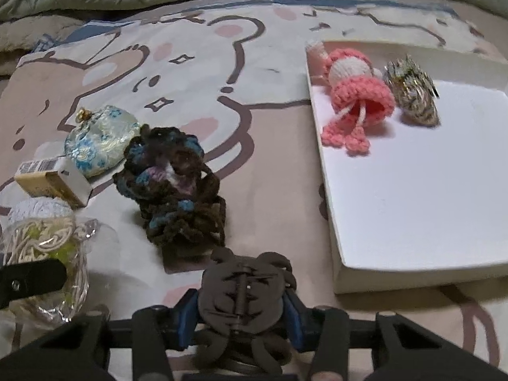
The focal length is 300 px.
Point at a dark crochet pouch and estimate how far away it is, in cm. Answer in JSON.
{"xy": [173, 189], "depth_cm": 19.7}
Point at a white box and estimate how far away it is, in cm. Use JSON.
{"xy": [435, 193], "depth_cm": 21.8}
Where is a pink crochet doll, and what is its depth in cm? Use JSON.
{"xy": [356, 101], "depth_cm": 23.6}
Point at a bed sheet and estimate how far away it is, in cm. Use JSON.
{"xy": [276, 169], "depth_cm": 25.3}
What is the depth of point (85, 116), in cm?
29.7
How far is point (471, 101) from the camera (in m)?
0.266
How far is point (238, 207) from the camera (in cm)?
23.7
